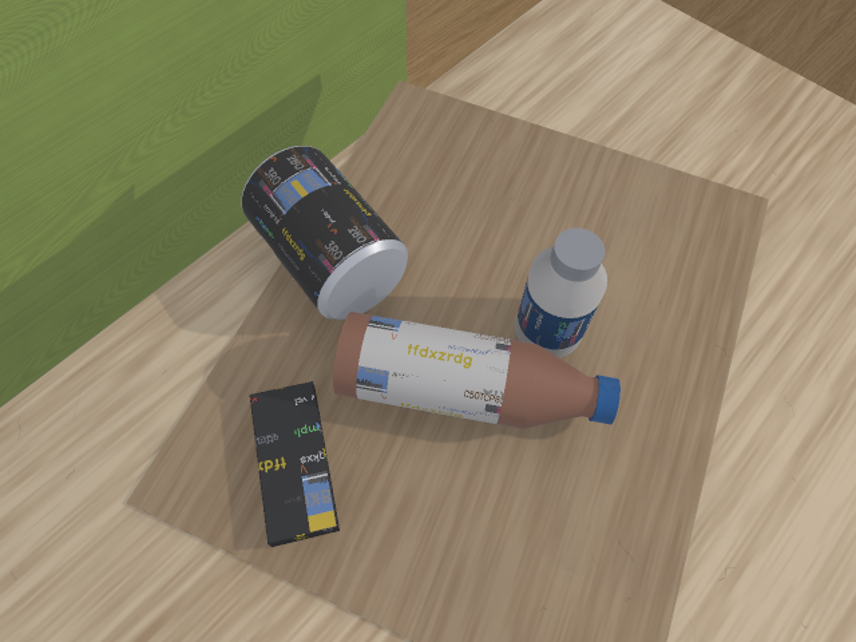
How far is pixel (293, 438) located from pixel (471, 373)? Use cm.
about 12 centimeters

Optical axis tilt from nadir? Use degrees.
about 28°

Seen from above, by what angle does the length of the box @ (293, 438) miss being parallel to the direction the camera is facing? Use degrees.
about 16°

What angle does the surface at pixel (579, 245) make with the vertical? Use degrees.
about 90°

